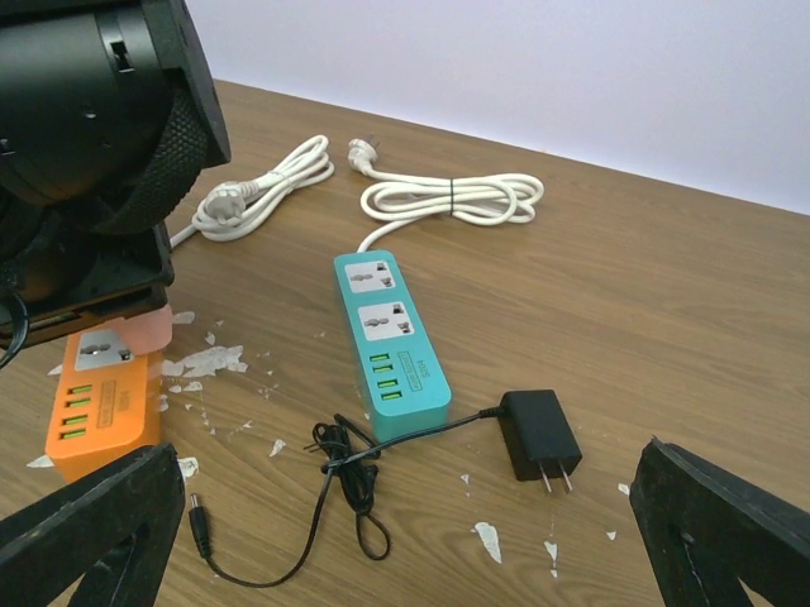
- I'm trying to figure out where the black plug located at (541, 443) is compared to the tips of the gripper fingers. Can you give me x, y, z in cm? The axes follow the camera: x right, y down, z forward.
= 7.7, 4.7, 19.0
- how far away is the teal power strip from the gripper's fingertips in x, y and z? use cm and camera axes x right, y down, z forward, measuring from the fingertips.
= -0.1, 2.0, 20.7
